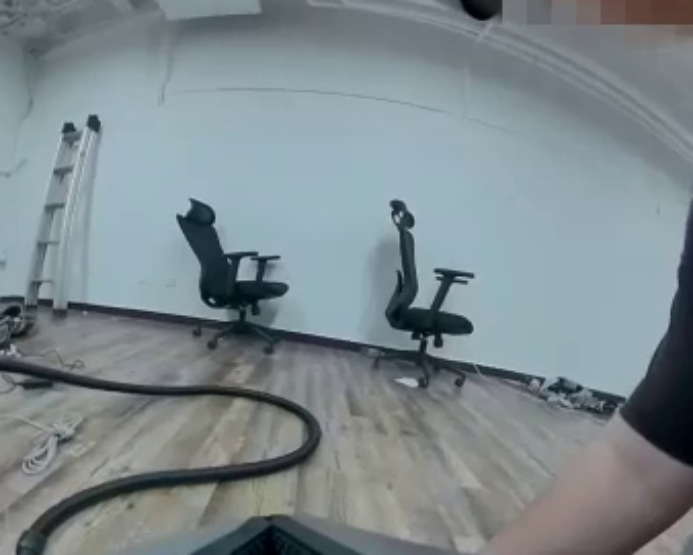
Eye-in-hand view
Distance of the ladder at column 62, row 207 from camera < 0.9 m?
no
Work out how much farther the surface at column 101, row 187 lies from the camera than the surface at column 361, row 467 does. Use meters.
1.54
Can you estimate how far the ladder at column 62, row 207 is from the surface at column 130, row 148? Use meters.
0.81
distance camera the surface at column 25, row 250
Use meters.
2.15
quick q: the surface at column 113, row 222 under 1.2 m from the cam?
no
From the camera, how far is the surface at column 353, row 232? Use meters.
2.55
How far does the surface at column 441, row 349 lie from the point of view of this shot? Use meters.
2.60
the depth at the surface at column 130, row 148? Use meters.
2.37
